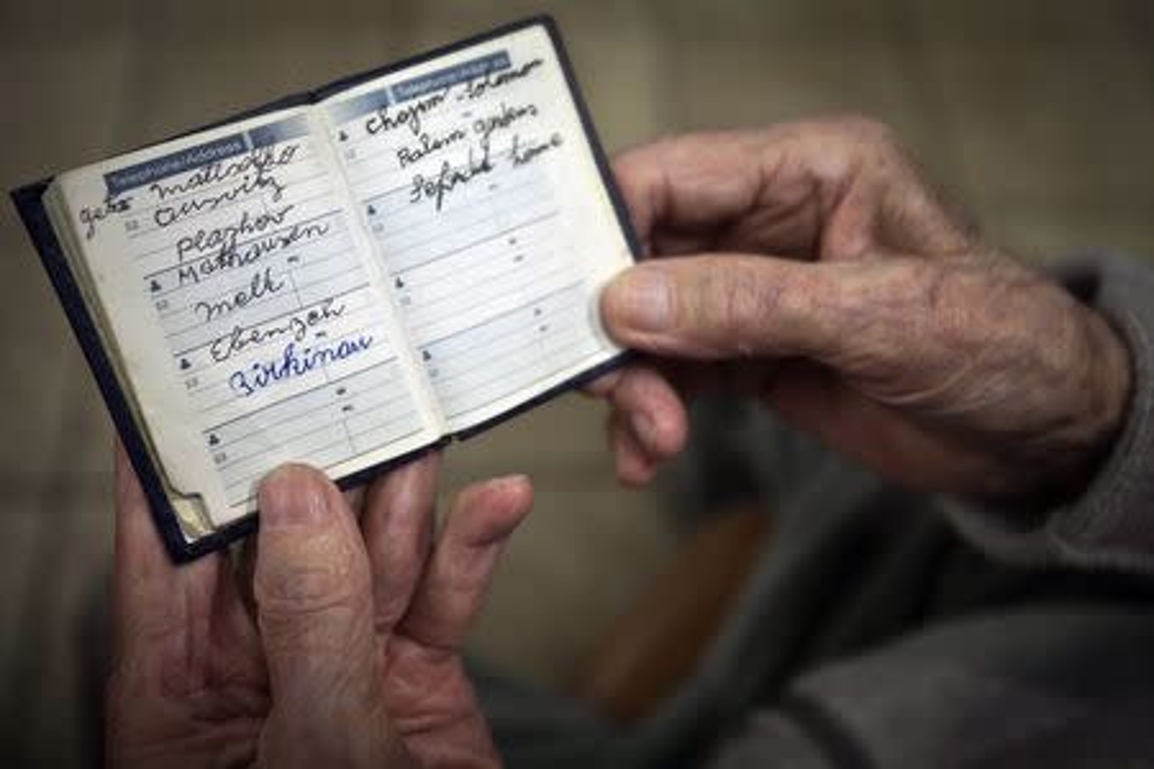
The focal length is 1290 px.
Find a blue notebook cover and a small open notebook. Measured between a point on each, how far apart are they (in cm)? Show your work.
Blue notebook cover: pixel (103, 360), depth ≈ 25.7 cm
Small open notebook: pixel (337, 275), depth ≈ 26.9 cm
Difference in the image plane ≈ 4.8 cm
Depth difference = 26.9 − 25.7 = 1.2 cm
Total distance = √(difference in the image plane² + depth difference²) = √(4.8² + 1.2²) = 4.9 cm
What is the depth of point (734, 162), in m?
0.323
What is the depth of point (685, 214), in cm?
33.1
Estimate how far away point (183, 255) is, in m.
0.258
